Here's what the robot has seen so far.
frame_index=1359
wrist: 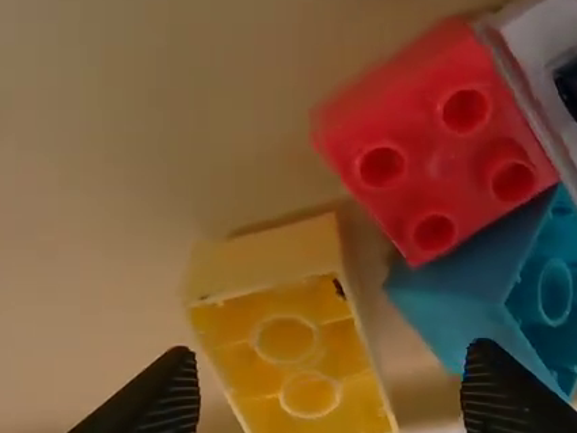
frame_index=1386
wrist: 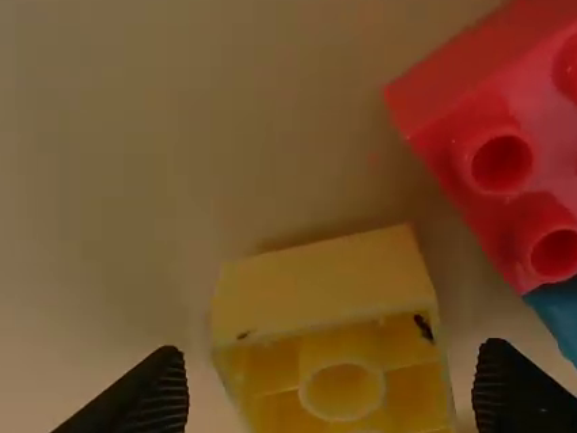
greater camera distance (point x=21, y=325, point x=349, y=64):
point x=21, y=325
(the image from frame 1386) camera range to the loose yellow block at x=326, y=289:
8.2 cm
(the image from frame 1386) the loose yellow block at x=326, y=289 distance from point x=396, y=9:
4.3 cm
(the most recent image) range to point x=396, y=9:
7.4 cm
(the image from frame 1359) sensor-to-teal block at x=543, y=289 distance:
10.2 cm
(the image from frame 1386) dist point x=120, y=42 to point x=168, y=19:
0.8 cm
